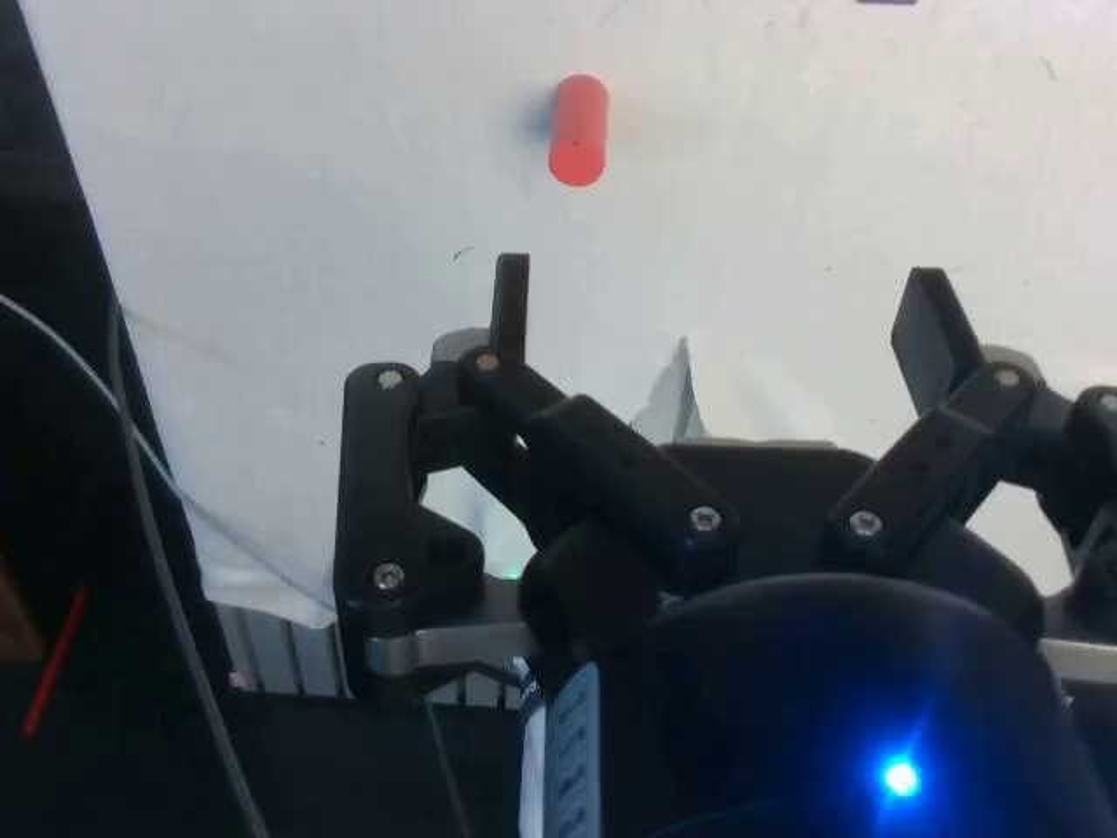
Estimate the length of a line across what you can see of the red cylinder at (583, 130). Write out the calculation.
Real span ≈ 2.7 cm
Edge pixels: (551, 129), (605, 132)
Span in the image = √((605 − 551)² + (132 − 129)²) = 54 px
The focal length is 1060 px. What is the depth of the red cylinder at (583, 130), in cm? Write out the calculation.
Depth = focal length × real span ÷ span in the image = 1060 × 2.7 ÷ 54 = 53.0 cm
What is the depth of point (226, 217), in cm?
64.2
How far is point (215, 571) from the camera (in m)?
0.918
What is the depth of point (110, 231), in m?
0.653
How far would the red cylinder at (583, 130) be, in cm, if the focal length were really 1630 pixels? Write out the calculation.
Depth = focal length × real span ÷ span in the image = 1630 × 2.7 ÷ 54 = 81.5 cm
